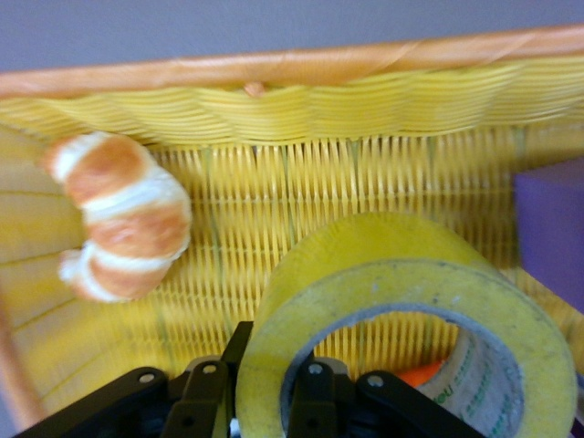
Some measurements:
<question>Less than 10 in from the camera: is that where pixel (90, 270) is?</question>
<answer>yep</answer>
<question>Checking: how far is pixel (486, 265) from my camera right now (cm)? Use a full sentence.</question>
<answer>Along the camera's viewing axis, pixel (486, 265) is 10.8 cm out.</answer>
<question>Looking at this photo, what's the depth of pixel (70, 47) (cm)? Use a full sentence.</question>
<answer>Along the camera's viewing axis, pixel (70, 47) is 20.7 cm out.</answer>
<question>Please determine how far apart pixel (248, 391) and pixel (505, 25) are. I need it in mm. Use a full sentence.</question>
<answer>Taking depth into account, pixel (248, 391) and pixel (505, 25) are 216 mm apart.</answer>
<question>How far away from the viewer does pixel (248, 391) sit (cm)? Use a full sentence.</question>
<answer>From the lens, pixel (248, 391) is about 11.9 cm away.</answer>
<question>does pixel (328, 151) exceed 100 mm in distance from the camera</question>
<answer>yep</answer>
